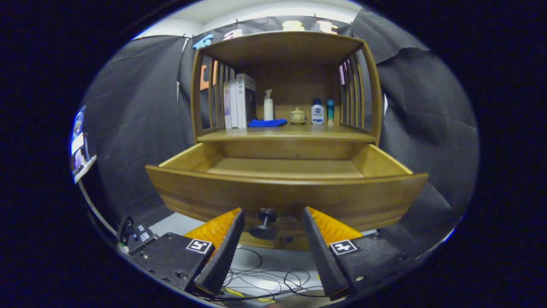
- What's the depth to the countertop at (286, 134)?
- Roughly 13.7 inches
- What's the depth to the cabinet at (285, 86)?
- Roughly 23.7 inches
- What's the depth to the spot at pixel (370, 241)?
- Roughly 2.2 inches
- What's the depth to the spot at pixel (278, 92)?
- Roughly 24.2 inches
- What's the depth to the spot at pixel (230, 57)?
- Roughly 16.0 inches
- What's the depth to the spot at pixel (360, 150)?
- Roughly 14.3 inches
